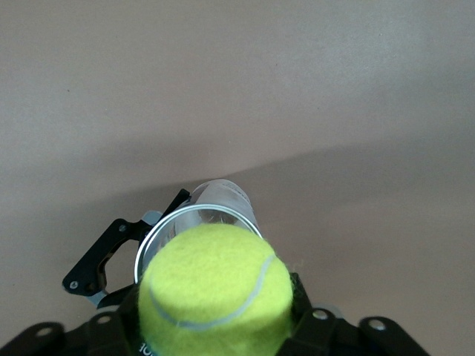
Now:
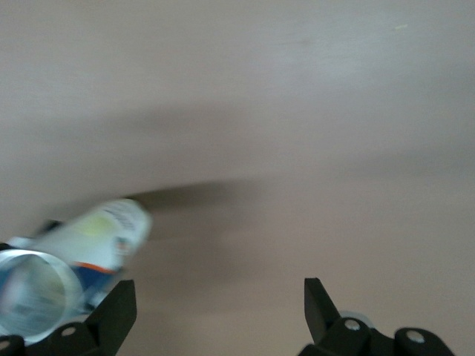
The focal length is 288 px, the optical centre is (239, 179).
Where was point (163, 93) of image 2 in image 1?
[269, 49]
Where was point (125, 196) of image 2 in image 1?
[227, 175]
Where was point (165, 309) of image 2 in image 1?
hidden
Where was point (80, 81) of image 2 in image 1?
[176, 45]
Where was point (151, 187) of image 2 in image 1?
[256, 160]
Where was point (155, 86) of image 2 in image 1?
[260, 42]
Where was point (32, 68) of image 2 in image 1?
[124, 37]
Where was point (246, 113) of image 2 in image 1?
[361, 63]
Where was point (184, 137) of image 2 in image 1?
[293, 98]
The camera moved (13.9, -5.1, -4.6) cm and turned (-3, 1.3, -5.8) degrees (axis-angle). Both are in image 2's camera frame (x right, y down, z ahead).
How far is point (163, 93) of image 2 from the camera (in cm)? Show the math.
Same point in image 1: (269, 49)
Lens distortion: small
With the camera's turn undone = (269, 49) rotated by (3, -1.3, 5.8) degrees = (277, 34)
Disparity in x = 277 - 163 = 114 px
Pixels from centre = 277 - 239 = 38 px
Depth = (focal length × move right - pixels from centre × move ahead) / disparity = (288 × 13.9 - 38 × (-4.6)) / 114 = (4003.2 - (-174.8)) / 114 = 4178 / 114 = 36.6 cm
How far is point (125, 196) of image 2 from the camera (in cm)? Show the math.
Same point in image 1: (227, 175)
Lens distortion: small
With the camera's turn undone = (227, 175) rotated by (3, -1.3, 5.8) degrees = (222, 158)
Disparity in x = 222 - 125 = 97 px
Pixels from centre = 222 - 239 = -17 px
Depth = (focal length × move right - pixels from centre × move ahead) / disparity = (288 × 13.9 - (-17) × (-4.6)) / 97 = (4003.2 - 78.2) / 97 = 3925 / 97 = 40.5 cm
